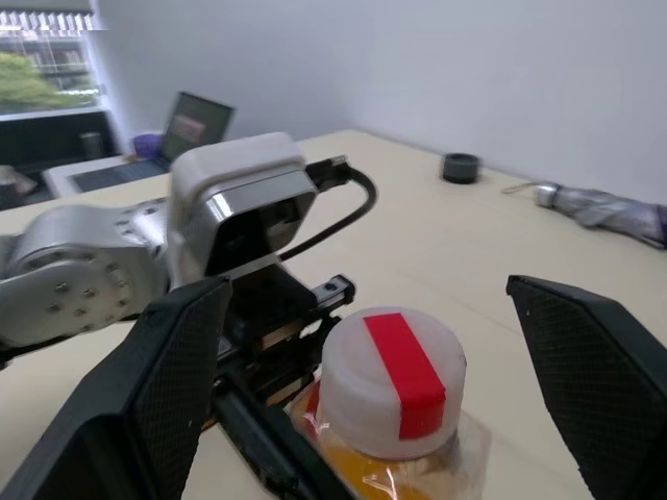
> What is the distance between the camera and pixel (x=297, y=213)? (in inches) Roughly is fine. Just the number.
6
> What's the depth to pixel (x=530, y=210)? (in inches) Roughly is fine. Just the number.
24
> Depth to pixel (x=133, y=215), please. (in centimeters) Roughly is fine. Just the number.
23
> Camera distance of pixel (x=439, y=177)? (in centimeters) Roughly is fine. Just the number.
72
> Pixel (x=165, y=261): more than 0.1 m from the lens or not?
yep
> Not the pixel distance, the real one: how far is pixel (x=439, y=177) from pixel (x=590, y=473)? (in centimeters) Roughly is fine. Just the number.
69
